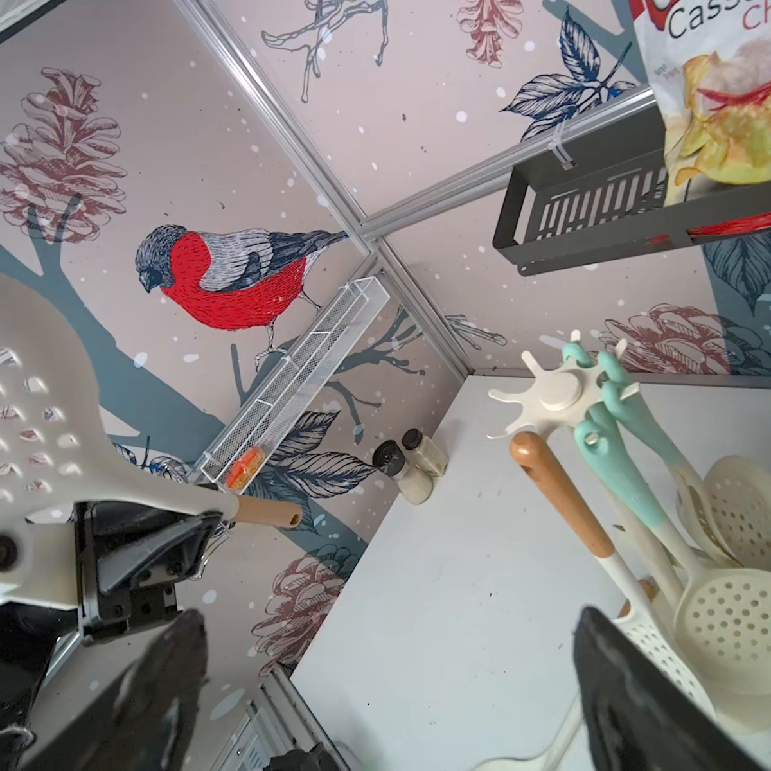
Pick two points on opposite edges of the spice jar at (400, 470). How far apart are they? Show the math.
Physical size ~ 14.3 cm
Edge pixels: (377, 447), (427, 497)
Size in pixels = sqrt((427 - 377)**2 + (497 - 447)**2) = 71 px
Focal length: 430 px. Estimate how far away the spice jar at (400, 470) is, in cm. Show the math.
Depth = focal length * physical size / size in pixels = 430 * 14.3 / 71 = 86.6 cm
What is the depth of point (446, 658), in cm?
64.7
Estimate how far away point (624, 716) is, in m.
0.080
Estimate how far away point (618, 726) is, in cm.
8.2
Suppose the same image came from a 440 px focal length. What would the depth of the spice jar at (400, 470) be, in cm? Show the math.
Depth = focal length * physical size / size in pixels = 440 * 14.3 / 71 = 88.6 cm
